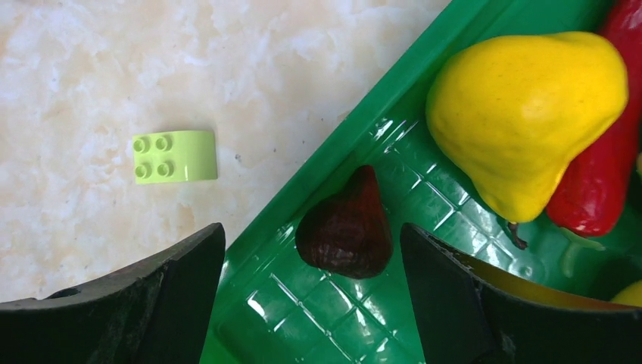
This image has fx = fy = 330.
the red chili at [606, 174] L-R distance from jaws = 13.1 cm right.
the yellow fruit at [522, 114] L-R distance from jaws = 7.6 cm right.
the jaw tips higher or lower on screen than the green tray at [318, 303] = Higher.
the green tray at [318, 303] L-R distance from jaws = 0.2 cm right.
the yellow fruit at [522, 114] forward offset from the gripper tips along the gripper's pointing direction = 1.3 cm.
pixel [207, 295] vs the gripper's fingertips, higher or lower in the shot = Lower.
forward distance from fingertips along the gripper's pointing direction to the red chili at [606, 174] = 1.6 cm.
